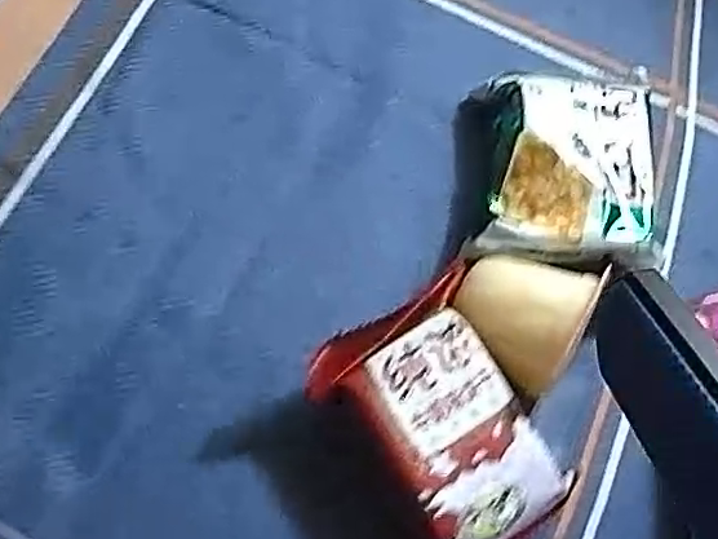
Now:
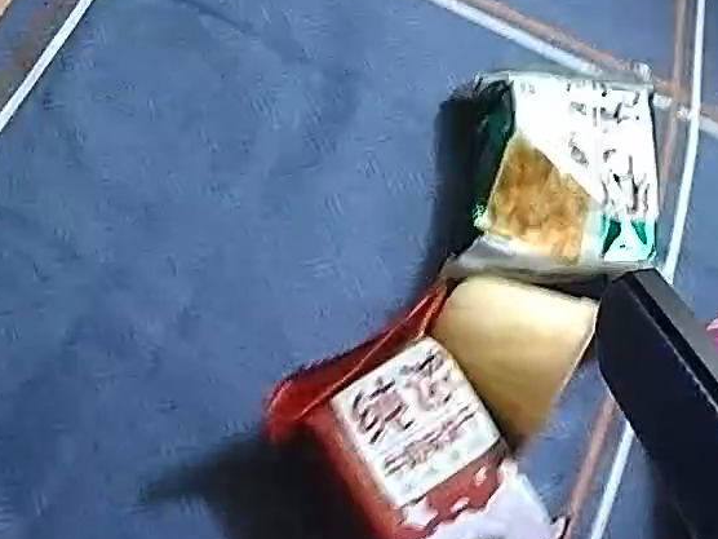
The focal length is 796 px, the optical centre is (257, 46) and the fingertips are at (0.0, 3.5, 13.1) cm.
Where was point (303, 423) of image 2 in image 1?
[340, 384]
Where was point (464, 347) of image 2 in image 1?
[481, 317]
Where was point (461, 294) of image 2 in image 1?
[478, 271]
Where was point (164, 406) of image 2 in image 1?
[217, 371]
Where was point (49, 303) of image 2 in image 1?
[112, 284]
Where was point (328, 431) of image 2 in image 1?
[363, 390]
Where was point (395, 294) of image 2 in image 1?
[420, 270]
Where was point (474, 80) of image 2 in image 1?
[488, 83]
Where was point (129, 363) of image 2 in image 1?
[185, 335]
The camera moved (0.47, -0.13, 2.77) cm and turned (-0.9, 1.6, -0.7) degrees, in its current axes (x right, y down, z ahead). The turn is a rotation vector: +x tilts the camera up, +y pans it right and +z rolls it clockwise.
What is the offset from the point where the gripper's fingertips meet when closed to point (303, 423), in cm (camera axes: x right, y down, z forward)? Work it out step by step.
Match in image 1: (340, 384)
Lens distortion: too large to triangulate
Depth by eye: about 16.2 cm
Right of the camera: about 1.0 cm
Down from the camera: about 8.3 cm
Offset = (right, down, depth) - fingertips = (1.0, 8.3, 16.2) - (0.0, 3.5, 13.1) = (1.0, 4.8, 3.1) cm
Between the fingers? no
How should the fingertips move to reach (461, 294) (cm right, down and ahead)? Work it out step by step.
Match in image 1: (478, 271)
Lens distortion: large, but it mostly cancels out here
Without the rotation = (478, 271) rotated by (0.9, -1.6, 0.7) degrees = (451, 258)
Disparity in y = 258 - 294 = -36 px
Pixels from centre = 258 - 46 = 212 px
Depth = (focal length * move down - pixels from centre * move ahead) / disparity = (796 * (-0.13) - 212 * 2.77) / (-36) = (-103.48 - 587.24) / (-36) = -690.72 / (-36) = 19.2 cm
Right of the camera: about 5.2 cm
Down from the camera: about 6.3 cm
Offset = (right, down, depth) - fingertips = (5.2, 6.3, 19.2) - (0.0, 3.5, 13.1) = (5.2, 2.8, 6.1) cm
Between the fingers? no
